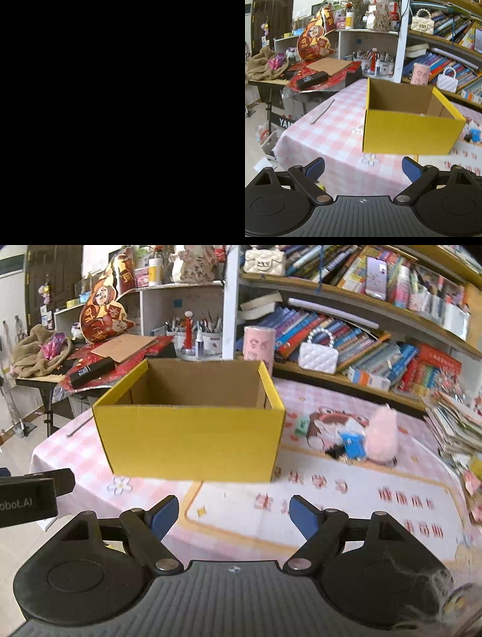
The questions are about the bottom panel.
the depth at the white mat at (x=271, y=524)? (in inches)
Close to 10.6in.
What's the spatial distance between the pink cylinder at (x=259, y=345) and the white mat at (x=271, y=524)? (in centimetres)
It's about 47.2cm.
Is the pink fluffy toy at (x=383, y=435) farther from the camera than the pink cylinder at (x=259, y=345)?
no
